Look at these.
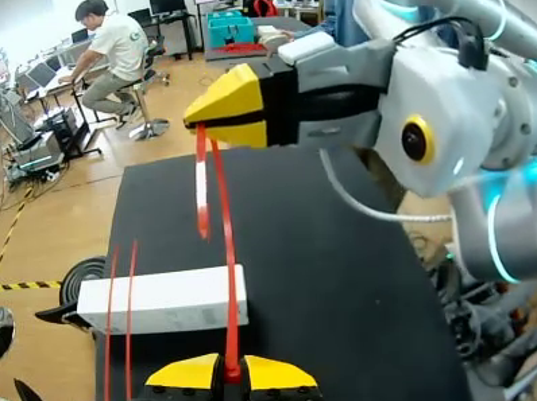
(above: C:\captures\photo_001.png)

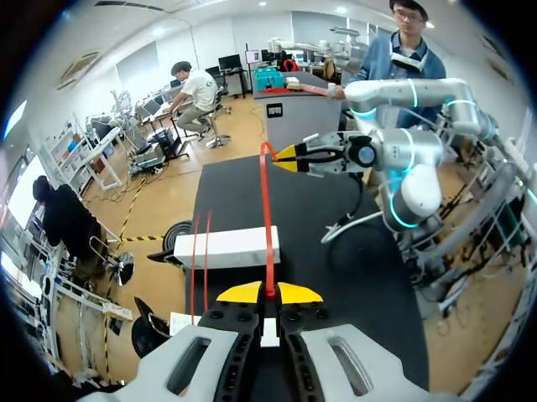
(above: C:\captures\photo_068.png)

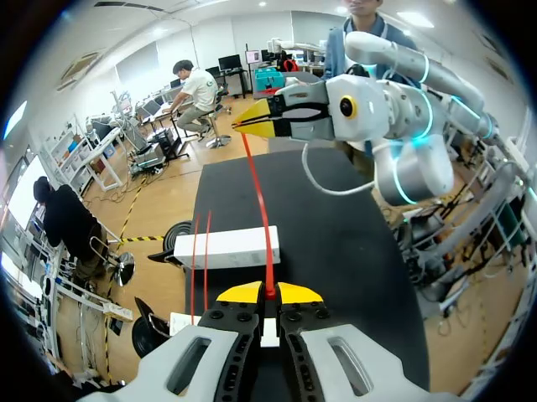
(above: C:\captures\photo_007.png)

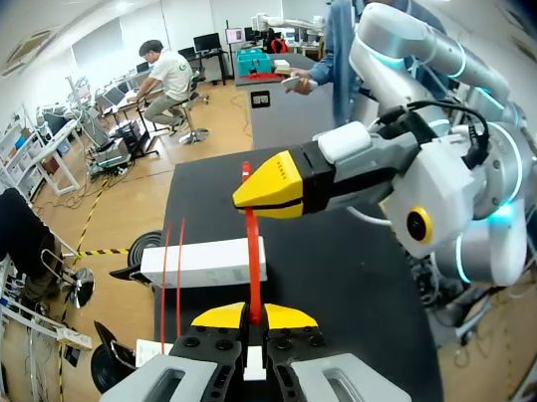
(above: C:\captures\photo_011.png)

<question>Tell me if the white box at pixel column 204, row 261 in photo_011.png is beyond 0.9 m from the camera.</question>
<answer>no</answer>
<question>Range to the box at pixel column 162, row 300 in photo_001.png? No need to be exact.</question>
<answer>Approximately 0.4 m.</answer>
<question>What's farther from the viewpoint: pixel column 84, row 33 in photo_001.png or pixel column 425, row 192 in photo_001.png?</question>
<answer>The farther one is pixel column 84, row 33 in photo_001.png.</answer>
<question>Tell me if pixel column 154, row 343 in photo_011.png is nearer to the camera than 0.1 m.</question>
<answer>no</answer>
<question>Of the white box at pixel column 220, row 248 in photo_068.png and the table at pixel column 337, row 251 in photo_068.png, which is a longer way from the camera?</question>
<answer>I think the table.</answer>
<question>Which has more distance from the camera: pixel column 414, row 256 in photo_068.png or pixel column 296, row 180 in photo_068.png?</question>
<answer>That would be pixel column 414, row 256 in photo_068.png.</answer>
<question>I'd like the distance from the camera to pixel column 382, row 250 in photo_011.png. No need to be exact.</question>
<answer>The depth is 0.5 m.</answer>
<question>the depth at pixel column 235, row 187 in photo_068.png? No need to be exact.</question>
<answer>I'd say 0.7 m.</answer>
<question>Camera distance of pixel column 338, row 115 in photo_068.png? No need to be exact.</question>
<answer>Its depth is about 1.6 m.</answer>
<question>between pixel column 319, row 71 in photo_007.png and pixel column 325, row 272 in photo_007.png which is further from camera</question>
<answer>The more distant is pixel column 319, row 71 in photo_007.png.</answer>
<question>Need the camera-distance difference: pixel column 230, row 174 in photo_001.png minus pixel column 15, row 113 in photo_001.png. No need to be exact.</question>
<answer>Close to -1.0 m.</answer>
